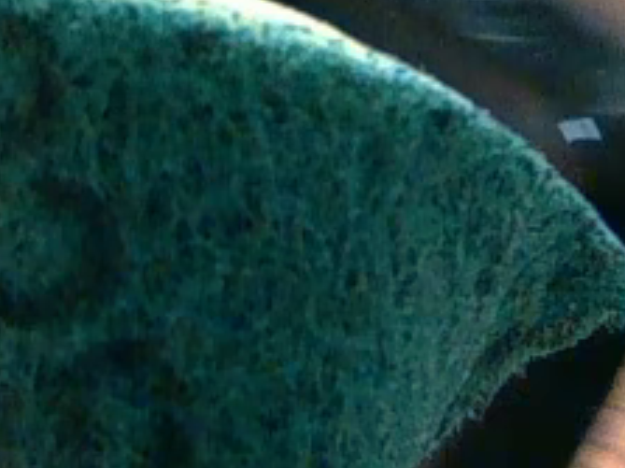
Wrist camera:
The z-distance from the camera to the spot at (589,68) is 21.8 cm.
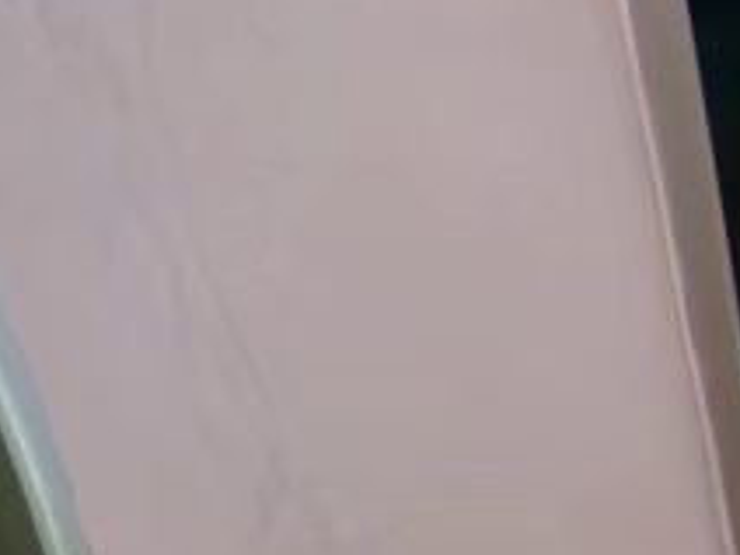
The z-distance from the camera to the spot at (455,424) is 59.8 cm.
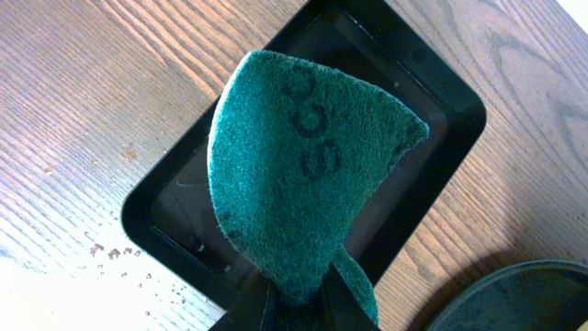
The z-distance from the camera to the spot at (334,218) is 7.7 cm.
